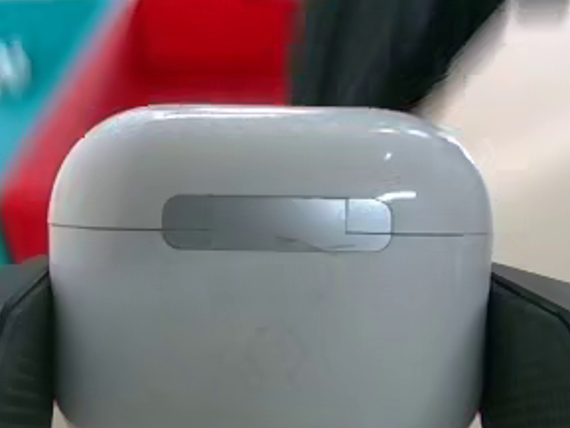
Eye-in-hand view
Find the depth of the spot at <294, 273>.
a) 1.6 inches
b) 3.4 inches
b

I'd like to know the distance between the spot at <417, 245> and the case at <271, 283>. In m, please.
0.017 meters.

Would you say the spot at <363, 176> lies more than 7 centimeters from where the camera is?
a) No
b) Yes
b

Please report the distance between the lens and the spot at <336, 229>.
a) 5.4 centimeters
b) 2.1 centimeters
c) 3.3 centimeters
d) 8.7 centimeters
d

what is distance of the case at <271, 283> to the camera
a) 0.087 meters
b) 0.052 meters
a

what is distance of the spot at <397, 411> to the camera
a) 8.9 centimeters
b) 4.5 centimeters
a

